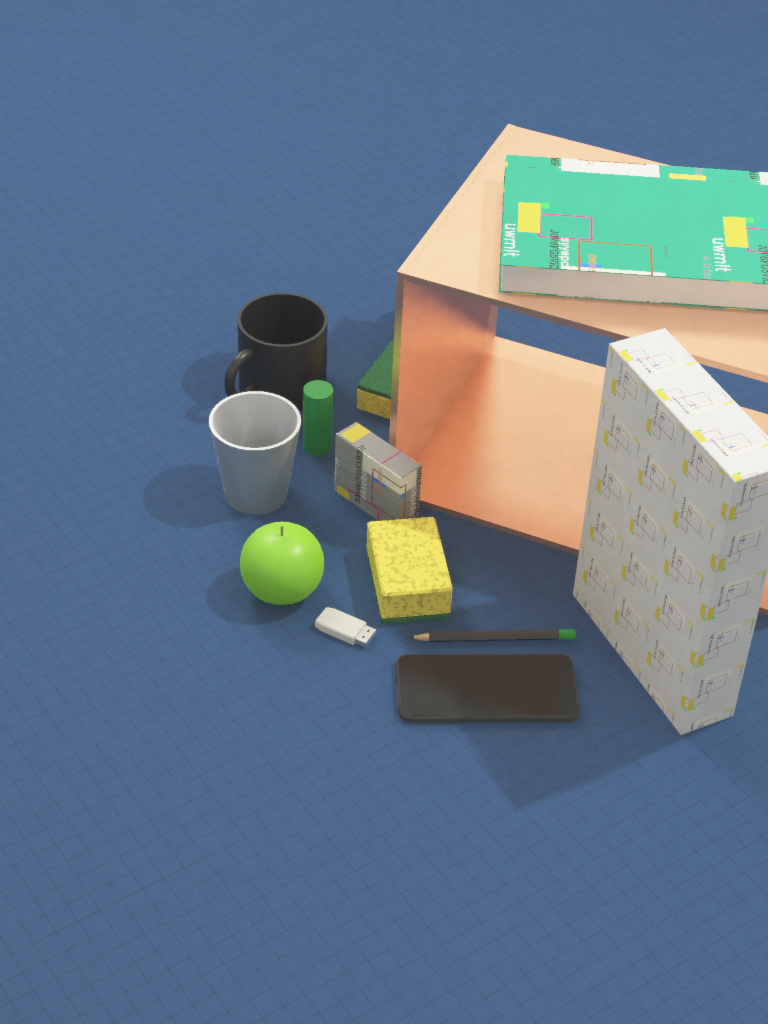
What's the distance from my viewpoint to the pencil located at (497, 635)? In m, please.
Roughly 1.62 meters from the viewpoint.
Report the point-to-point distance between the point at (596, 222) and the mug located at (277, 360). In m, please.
Around 0.36 meters, point to point.
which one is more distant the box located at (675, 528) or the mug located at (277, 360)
The farther one is the mug.
